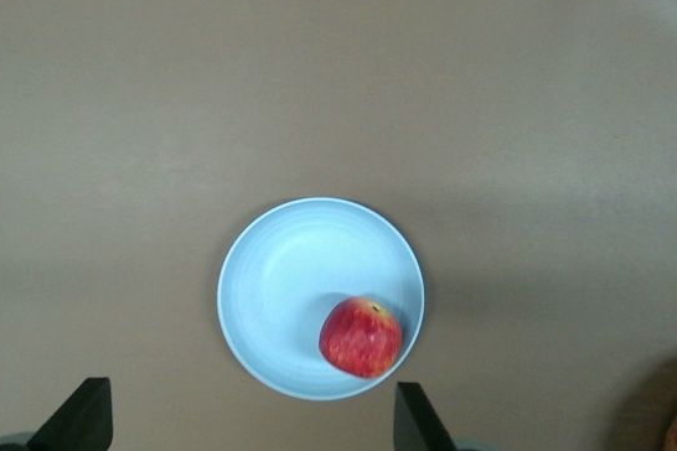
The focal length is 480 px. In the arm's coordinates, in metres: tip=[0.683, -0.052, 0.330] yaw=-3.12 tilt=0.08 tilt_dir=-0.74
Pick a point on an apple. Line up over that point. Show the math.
Apple: pixel (361, 333)
Spot straight below the gripper: (293, 279)
Gap right in the image ≈ 0.063 m
Gap up in the image ≈ -0.045 m
Image right, in the arm's axes = (cos(yaw), sin(yaw)) = (cos(-3.12), sin(-3.12)) = (-1.000, -0.022)
Image up, in the arm's axes = (-sin(yaw), cos(yaw)) = (0.022, -1.000)
Move = gap right · image right + gap up · image up = 0.063 · (-1.000, -0.022) + (-0.045) · (0.022, -1.000) = (-0.064, 0.044) m
Target = tip + move = (0.683, -0.052) + (-0.064, 0.044) = (0.619, -0.008) m
Length of the move = √((-0.064)² + 0.044²) = 0.078 m
Lined up already (within 0.02 m)? 0.078 ≥ 0.02, so no
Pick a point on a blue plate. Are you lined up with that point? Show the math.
Blue plate: pixel (314, 253)
Spot straight below the gripper: (293, 279)
Gap right in the image ≈ 0.021 m
Gap up in the image ≈ 0.027 m
Image right, in the arm's axes = (cos(yaw), sin(yaw)) = (cos(-3.12), sin(-3.12)) = (-1.000, -0.022)
Image up, in the arm's axes = (-sin(yaw), cos(yaw)) = (0.022, -1.000)
Move = gap right · image right + gap up · image up = 0.021 · (-1.000, -0.022) + 0.027 · (0.022, -1.000) = (-0.020, -0.027) m
Target = tip + move = (0.683, -0.052) + (-0.020, -0.027) = (0.663, -0.079) m
Length of the move = √((-0.020)² + (-0.027)²) = 0.034 m
Lined up (within 0.02 m)? 0.034 ≥ 0.02, so no
